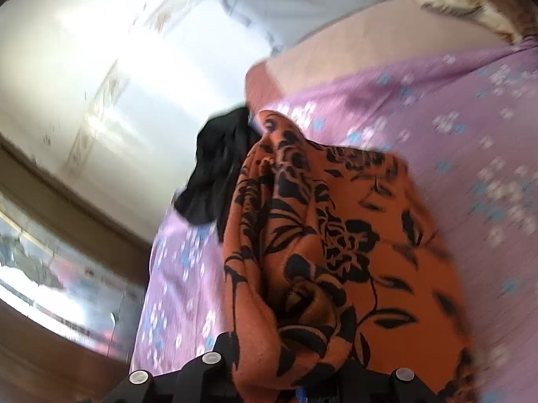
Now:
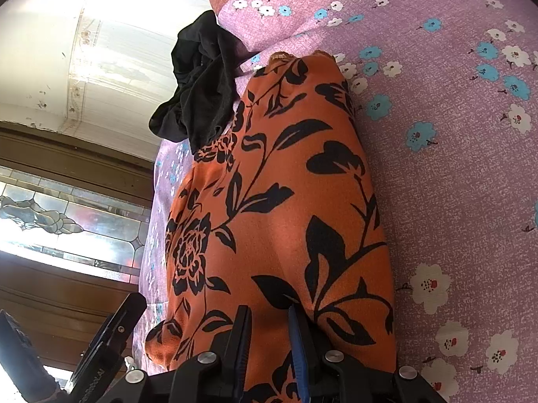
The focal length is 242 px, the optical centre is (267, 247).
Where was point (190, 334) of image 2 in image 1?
hidden
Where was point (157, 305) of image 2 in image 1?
hidden
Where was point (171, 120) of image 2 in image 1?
[201, 204]
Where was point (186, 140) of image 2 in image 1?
[206, 227]
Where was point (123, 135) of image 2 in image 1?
[115, 201]
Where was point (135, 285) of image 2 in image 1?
[112, 358]
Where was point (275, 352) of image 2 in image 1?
hidden
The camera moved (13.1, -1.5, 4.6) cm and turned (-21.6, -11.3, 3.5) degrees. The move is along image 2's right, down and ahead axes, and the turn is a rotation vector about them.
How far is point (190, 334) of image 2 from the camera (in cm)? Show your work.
Same point in image 1: hidden, so can't triangulate
Depth by eye ≈ 16.0 cm
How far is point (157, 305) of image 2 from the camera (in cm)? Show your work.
Same point in image 1: hidden, so can't triangulate
Depth by eye ≈ 41.3 cm
